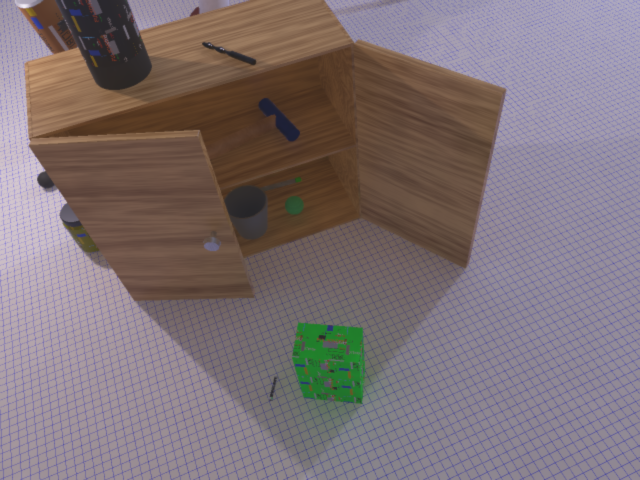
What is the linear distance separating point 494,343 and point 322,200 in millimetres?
461

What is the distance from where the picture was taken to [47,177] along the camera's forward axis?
129.1 cm

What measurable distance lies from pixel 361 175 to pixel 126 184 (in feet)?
1.438

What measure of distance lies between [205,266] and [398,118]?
42.0 cm

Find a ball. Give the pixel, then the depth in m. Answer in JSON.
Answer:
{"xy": [294, 205], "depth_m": 1.168}

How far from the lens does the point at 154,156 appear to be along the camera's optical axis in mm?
785

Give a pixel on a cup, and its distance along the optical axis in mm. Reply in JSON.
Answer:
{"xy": [245, 207], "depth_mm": 1181}

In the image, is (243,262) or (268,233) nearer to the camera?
(243,262)

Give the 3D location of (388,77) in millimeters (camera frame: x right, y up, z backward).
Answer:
(104, 246, -853)

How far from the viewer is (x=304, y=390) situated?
3.052 ft

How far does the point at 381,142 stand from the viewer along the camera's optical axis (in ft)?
3.182

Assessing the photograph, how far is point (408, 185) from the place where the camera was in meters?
1.008

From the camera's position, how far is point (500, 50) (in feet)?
4.852

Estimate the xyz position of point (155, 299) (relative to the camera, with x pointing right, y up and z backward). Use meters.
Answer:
(-0.320, -0.116, -1.099)

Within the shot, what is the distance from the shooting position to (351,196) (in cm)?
118.9

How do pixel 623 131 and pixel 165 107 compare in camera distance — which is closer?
pixel 165 107

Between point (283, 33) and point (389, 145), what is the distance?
0.826ft

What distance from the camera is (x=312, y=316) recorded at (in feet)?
3.454
